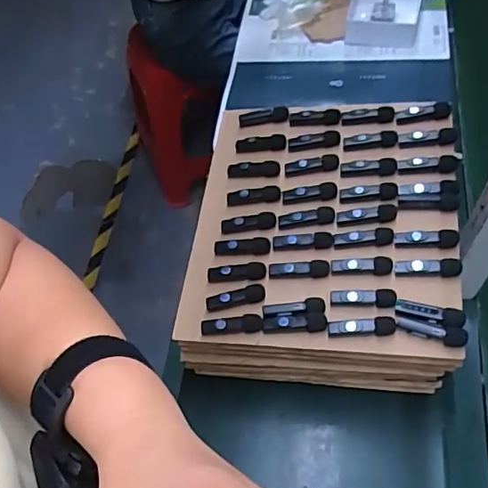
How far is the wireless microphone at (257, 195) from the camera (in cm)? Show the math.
Edge pixels: (227, 198), (280, 193)
Real size across the line of sight ≈ 6.6 cm
Size in pixels = √((280 - 227)² + (198 - 193)²) = 53 px
Focal length ≈ 510 px
Distance = focal length × real size / size in pixels = 510 × 6.6 / 53 = 63.5 cm
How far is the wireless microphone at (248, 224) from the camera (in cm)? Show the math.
Edge pixels: (220, 228), (276, 219)
Real size across the line of sight ≈ 6.7 cm
Size in pixels = √((276 - 220)² + (228 - 219)²) = 57 px
Distance = focal length × real size / size in pixels = 510 × 6.7 / 57 = 59.9 cm
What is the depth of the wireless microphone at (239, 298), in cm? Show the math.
Edge pixels: (206, 303), (264, 291)
Real size across the line of sight ≈ 6.6 cm
Size in pixels = √((264 - 206)² + (303 - 291)²) = 59 px
Distance = focal length × real size / size in pixels = 510 × 6.6 / 59 = 57.1 cm
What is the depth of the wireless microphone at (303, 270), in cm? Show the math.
Edge pixels: (268, 273), (329, 268)
Real size across the line of sight ≈ 6.8 cm
Size in pixels = √((329 - 268)² + (273 - 268)²) = 61 px
Distance = focal length × real size / size in pixels = 510 × 6.8 / 61 = 56.9 cm
